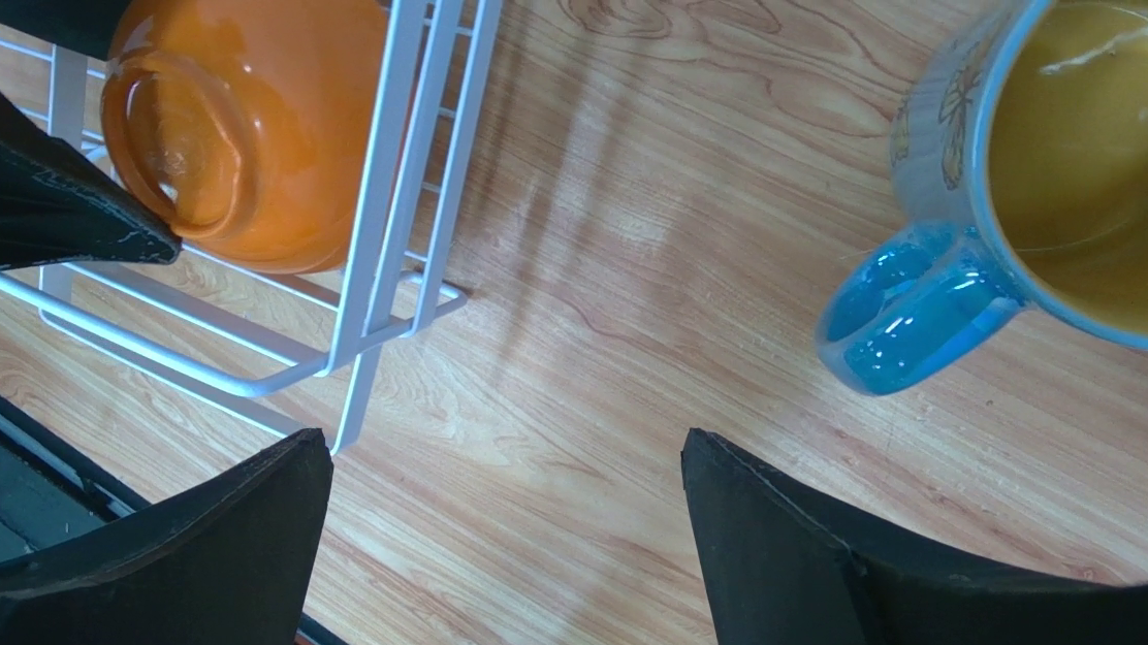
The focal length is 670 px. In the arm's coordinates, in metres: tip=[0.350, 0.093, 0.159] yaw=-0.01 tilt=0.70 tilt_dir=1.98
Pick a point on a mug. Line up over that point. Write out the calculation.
Mug: pixel (1035, 117)
Going straight down, the gripper lands at: (620, 326)
Offset right in the picture ≈ 0.131 m
Offset up in the picture ≈ 0.076 m
Picture right, in the arm's axes = (cos(yaw), sin(yaw)) = (cos(-0.01), sin(-0.01)) = (1.000, -0.010)
Picture up, in the arm's axes = (-sin(yaw), cos(yaw)) = (0.010, 1.000)
Move = offset right × picture right + offset up × picture up = 0.131 × (1.000, -0.010) + 0.076 × (0.010, 1.000) = (0.132, 0.075) m
Goal = tip + move = (0.350, 0.093) + (0.132, 0.075) = (0.482, 0.168) m
Length of the move = √(0.132² + 0.075²) = 0.152 m
Already lined up (within 0.02 m)? 0.152 ≥ 0.02, so no
